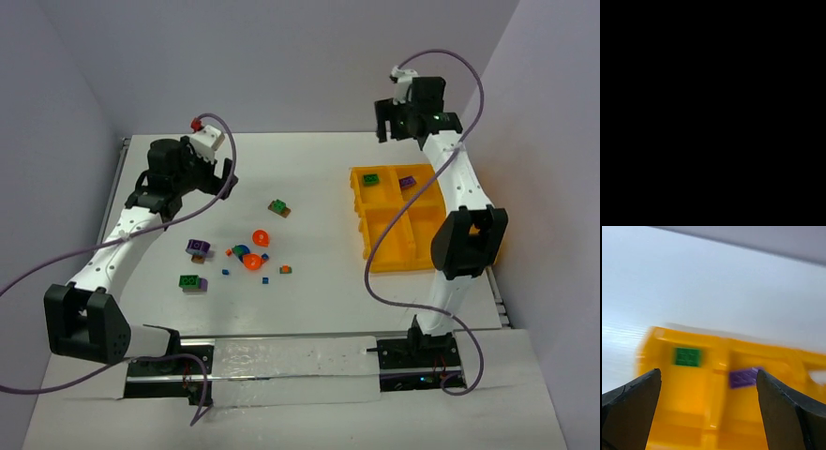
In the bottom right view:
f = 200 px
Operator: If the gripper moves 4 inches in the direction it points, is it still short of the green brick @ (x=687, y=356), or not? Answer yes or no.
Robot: yes
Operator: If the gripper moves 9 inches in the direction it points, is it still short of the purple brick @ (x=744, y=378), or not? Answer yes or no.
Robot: no
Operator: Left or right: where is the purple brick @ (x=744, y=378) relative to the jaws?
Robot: right
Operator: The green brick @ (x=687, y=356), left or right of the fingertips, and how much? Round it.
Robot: 4 centimetres left
